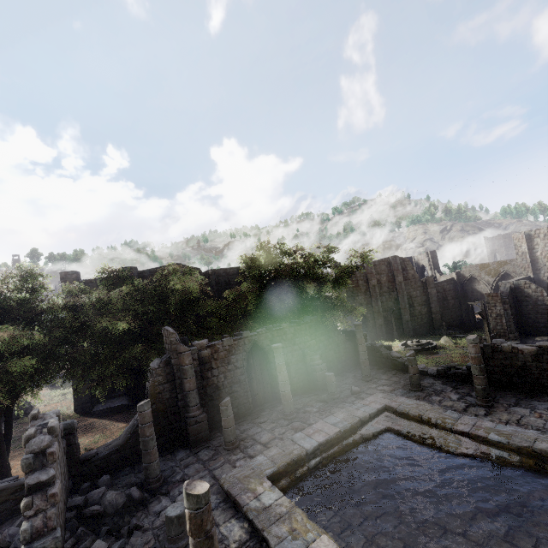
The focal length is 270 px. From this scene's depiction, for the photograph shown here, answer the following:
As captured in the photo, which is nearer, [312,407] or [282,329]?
[312,407]

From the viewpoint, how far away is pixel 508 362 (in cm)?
1445

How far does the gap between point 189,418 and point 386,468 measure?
30.2ft

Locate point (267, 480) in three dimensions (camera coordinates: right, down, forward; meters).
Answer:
(-0.23, 7.43, 9.84)

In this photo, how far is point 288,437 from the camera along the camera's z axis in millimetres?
12883

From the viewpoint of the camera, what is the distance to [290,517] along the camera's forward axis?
26.5ft

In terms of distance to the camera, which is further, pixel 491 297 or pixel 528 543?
pixel 491 297

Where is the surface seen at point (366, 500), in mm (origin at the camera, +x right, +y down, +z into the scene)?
(3049, 7433, 8992)

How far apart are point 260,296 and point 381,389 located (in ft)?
34.5

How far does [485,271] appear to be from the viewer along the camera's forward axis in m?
40.6

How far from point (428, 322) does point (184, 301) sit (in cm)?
3891

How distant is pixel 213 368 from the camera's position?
15500 millimetres

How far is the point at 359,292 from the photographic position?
4156 centimetres

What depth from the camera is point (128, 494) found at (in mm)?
10156

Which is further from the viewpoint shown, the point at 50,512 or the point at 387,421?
the point at 387,421

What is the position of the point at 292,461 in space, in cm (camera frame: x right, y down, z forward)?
(72, 740, 1078)

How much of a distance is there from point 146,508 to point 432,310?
43.6 metres

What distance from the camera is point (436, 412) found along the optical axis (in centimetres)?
1280

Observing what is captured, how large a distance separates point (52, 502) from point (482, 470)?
524 inches

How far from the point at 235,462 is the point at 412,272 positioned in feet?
130

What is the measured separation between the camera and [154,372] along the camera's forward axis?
45.3 feet

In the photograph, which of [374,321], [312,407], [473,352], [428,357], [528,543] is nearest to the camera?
[528,543]

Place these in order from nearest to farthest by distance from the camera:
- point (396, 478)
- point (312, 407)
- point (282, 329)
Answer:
point (396, 478)
point (312, 407)
point (282, 329)
